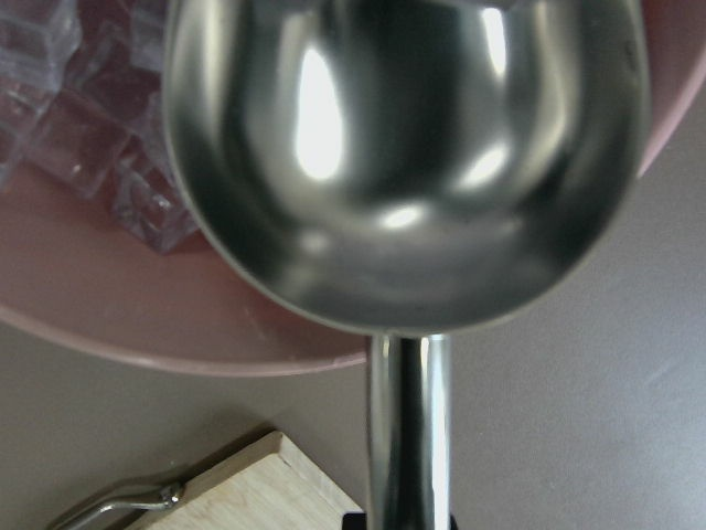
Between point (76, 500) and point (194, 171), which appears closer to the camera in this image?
point (194, 171)

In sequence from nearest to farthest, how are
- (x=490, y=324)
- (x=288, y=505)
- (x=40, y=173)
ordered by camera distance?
(x=490, y=324)
(x=40, y=173)
(x=288, y=505)

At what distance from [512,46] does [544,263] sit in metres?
0.048

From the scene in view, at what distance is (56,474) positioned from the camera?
256mm

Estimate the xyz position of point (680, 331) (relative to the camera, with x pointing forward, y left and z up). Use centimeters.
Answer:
(24.9, -16.0, -3.4)

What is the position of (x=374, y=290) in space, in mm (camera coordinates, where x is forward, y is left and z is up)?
(109, -4, -6)

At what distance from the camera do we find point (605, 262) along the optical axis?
0.230m

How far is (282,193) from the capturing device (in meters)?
0.113

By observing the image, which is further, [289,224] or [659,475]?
[659,475]

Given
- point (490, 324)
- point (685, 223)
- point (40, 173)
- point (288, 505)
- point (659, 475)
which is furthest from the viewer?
point (659, 475)

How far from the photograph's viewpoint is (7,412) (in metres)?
0.239

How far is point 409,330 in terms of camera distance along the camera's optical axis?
0.327 feet

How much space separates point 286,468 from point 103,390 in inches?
3.67

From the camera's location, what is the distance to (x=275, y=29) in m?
0.109

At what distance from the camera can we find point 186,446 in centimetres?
25.5

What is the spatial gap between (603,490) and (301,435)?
0.178 metres

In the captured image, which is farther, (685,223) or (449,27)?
(685,223)

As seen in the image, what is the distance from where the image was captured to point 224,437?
254 mm

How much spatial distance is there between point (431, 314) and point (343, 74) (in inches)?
2.18

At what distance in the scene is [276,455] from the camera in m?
0.239

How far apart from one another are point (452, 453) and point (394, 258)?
19.3 cm

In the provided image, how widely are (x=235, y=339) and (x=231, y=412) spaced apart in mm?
128

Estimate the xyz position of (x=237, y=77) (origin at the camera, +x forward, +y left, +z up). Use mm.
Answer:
(110, 25, 40)
